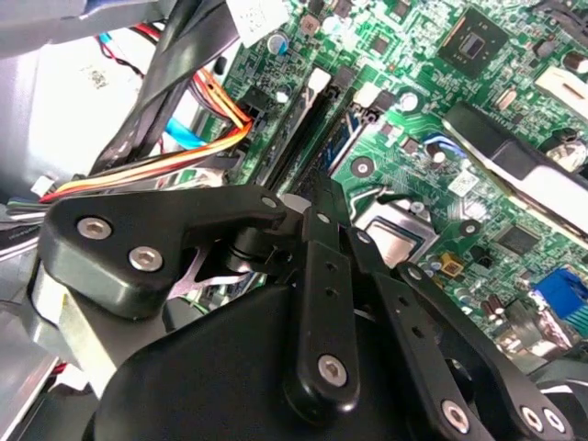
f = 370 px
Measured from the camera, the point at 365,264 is 115 mm away.
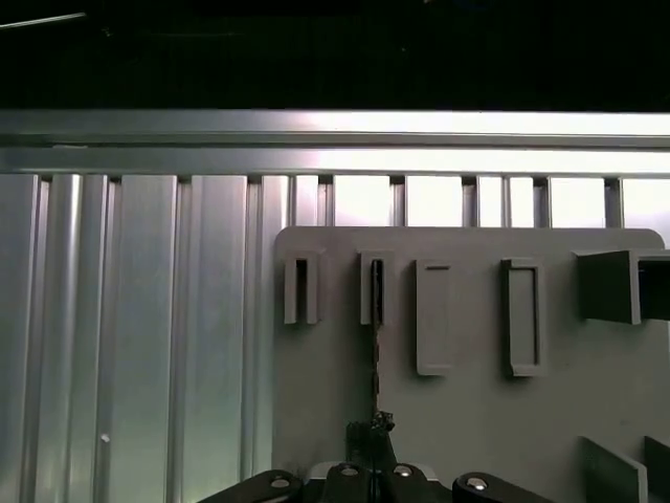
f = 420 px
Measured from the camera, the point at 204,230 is 227 mm away.
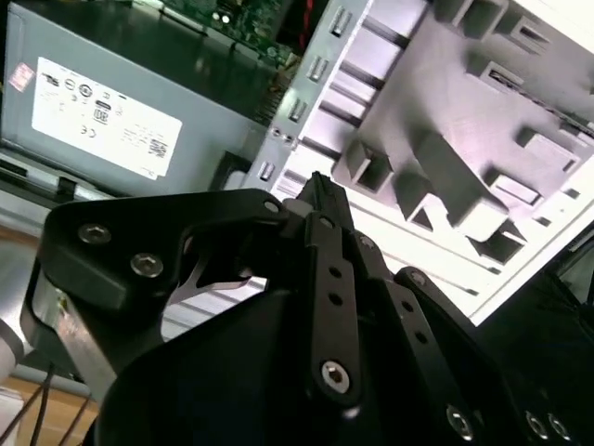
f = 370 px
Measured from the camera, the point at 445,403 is 70 mm away.
